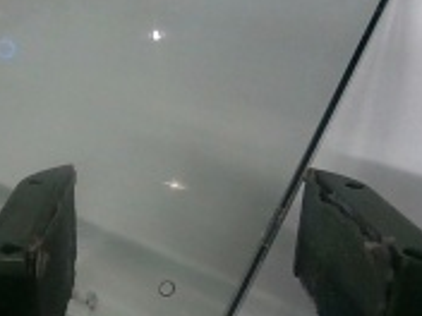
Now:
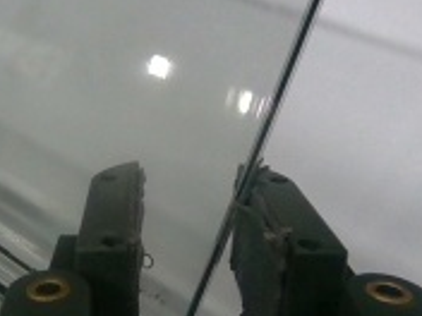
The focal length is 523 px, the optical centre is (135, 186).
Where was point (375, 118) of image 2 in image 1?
out of view
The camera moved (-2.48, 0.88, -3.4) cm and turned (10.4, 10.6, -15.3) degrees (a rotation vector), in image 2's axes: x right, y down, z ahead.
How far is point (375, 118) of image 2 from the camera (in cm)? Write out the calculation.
In image 1: out of view, so can't triangulate
Depth by eye ~ 18.3 cm
